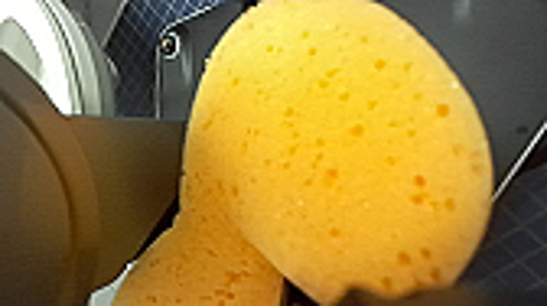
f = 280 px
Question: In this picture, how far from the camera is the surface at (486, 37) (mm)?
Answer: 342

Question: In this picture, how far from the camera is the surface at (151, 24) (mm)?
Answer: 1003

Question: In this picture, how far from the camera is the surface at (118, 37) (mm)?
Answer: 1090

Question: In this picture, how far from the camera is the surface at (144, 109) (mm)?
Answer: 1073

